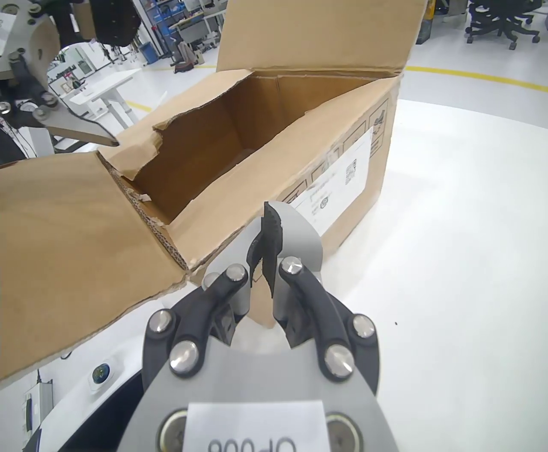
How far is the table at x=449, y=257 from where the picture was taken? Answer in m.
That's 0.222 m.
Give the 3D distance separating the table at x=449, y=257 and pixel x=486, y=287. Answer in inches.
roughly 1.7 in
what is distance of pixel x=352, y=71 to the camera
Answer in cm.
Its depth is about 20.2 cm.
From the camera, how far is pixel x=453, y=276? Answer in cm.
21.0 cm.
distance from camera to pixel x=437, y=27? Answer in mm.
Estimated at 2056 mm.
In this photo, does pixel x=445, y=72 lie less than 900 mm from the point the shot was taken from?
No
